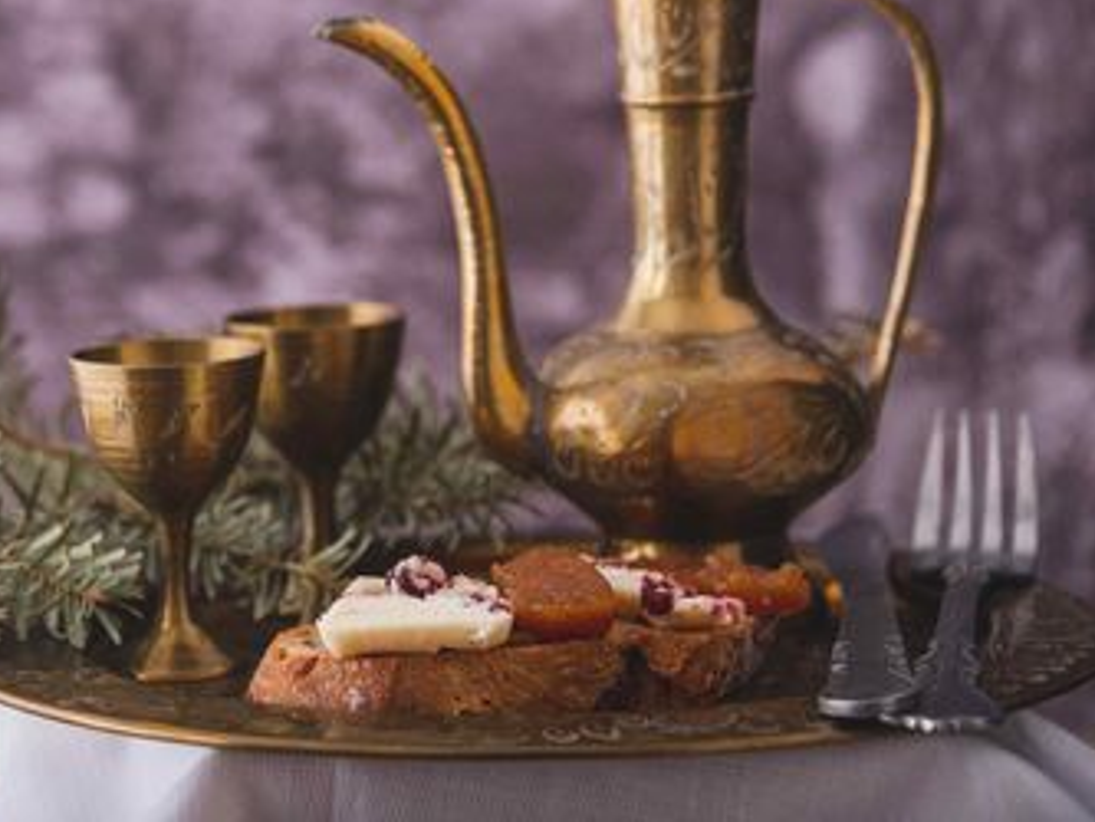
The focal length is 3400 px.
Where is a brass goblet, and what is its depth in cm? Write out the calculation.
Position in the image: (172, 461)
Opposite edges: (166, 340), (179, 678)
Size in the image = √((179 - 166)² + (678 - 340)²) = 338 px
Physical size ≈ 9.7 cm
Distance = focal length · physical size / size in the image = 3400 · 9.7 / 338 = 97.6 cm
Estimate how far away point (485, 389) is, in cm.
105.8
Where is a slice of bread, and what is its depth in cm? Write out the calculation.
Position in the image: (435, 678)
Opposite edges: (251, 682), (623, 675)
Size in the image = √((623 - 251)² + (682 - 675)²) = 372 px
Physical size ≈ 10.1 cm
Distance = focal length · physical size / size in the image = 3400 · 10.1 / 372 = 92.3 cm
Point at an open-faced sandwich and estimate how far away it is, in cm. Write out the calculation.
Position in the image: (527, 639)
Opposite edges: (251, 678), (810, 600)
Size in the image = √((810 - 251)² + (678 - 600)²) = 564 px
Physical size ≈ 15.4 cm
Distance = focal length · physical size / size in the image = 3400 · 15.4 / 564 = 92.8 cm
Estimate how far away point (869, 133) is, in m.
1.43
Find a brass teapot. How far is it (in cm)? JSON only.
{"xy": [688, 304], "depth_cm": 105.0}
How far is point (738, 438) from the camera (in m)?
1.02
